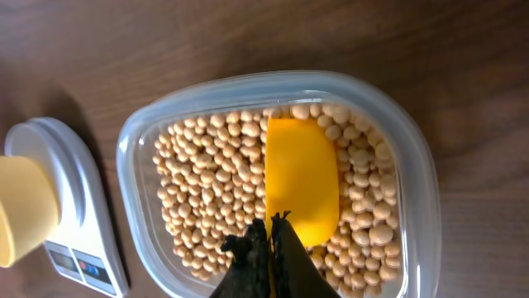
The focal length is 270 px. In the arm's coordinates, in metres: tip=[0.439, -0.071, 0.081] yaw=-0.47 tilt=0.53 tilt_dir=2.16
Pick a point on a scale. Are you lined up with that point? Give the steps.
Scale: pixel (41, 140)
Where the gripper would land: (286, 220)
Offset right in the image ≈ -0.288 m
Offset up in the image ≈ 0.010 m
Image right, in the arm's axes = (cos(yaw), sin(yaw)) = (cos(-0.47), sin(-0.47)) = (0.892, -0.453)
Image up, in the arm's axes = (-sin(yaw), cos(yaw)) = (0.453, 0.892)
Move = offset right × image right + offset up × image up = -0.288 × (0.892, -0.453) + 0.010 × (0.453, 0.892) = (-0.252, 0.139) m
Target = tip + move = (0.439, -0.071) + (-0.252, 0.139) = (0.187, 0.068) m
Distance to move = √((-0.252)² + 0.139²) = 0.288 m
Lined up (within 0.02 m)? 0.288 ≥ 0.02, so no
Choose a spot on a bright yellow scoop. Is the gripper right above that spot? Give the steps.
Bright yellow scoop: pixel (300, 162)
Where the gripper would land: (286, 220)
Offset right in the image ≈ 0.003 m
Offset up in the image ≈ 0.024 m
Image right, in the arm's axes = (cos(yaw), sin(yaw)) = (cos(-0.47), sin(-0.47)) = (0.892, -0.453)
Image up, in the arm's axes = (-sin(yaw), cos(yaw)) = (0.453, 0.892)
Move = offset right × image right + offset up × image up = 0.003 × (0.892, -0.453) + 0.024 × (0.453, 0.892) = (0.014, 0.020) m
Target = tip + move = (0.439, -0.071) + (0.014, 0.020) = (0.453, -0.051) m
Distance to move = √(0.014² + 0.020²) = 0.024 m
Lined up (within 0.02 m)? 0.024 ≥ 0.02, so no
